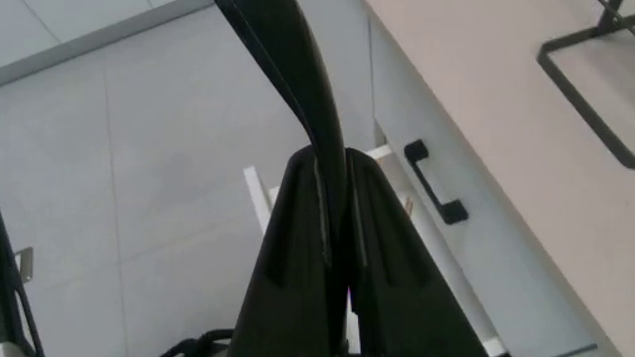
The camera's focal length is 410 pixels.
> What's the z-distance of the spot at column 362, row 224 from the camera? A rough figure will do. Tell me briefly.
Close to 9 centimetres.
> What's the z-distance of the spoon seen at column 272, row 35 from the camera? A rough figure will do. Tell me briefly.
Close to 10 centimetres.
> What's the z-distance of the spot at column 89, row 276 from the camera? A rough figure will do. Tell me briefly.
Close to 124 centimetres.
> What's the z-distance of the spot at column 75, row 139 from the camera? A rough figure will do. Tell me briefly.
Close to 153 centimetres.
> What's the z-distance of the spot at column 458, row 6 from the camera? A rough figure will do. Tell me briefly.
Close to 40 centimetres.
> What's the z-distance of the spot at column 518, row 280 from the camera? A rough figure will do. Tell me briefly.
Close to 36 centimetres.
